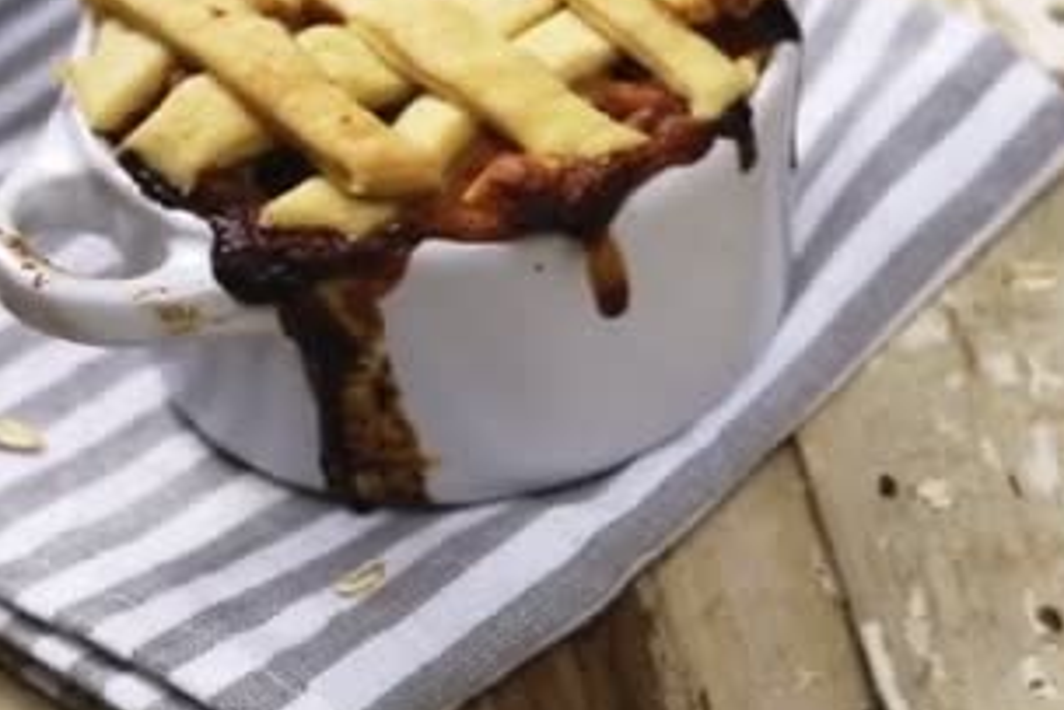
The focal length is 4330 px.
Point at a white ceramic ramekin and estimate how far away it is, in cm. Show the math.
Position in the image: (460, 306)
Endpoints: (26, 320), (789, 208)
Size in pixels = √((789 − 26)² + (320 − 208)²) = 771 px
True size ≈ 11.5 cm
Distance = focal length × true size ÷ size in pixels = 4330 × 11.5 ÷ 771 = 64.6 cm
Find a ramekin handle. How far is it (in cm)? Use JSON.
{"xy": [96, 299], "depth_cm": 61.0}
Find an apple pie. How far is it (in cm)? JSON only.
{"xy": [425, 78], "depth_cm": 63.3}
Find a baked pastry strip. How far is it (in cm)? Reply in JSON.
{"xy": [411, 26], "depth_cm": 63.9}
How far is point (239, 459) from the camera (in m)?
0.668
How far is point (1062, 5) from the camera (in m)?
0.773
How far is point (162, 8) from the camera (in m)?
0.648
